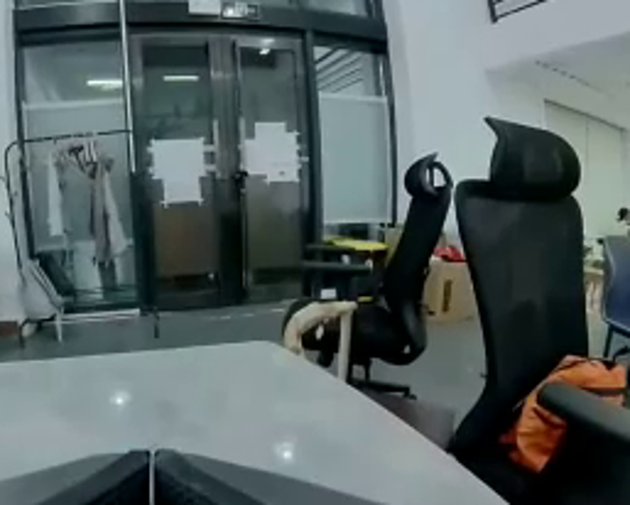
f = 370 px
What's the depth of pixel (47, 253) in this frame?

About 2.38 m.

What's the depth of pixel (221, 361) in this frame?

About 0.55 m.

What's the depth of pixel (290, 273) in this frame?

About 3.47 m.

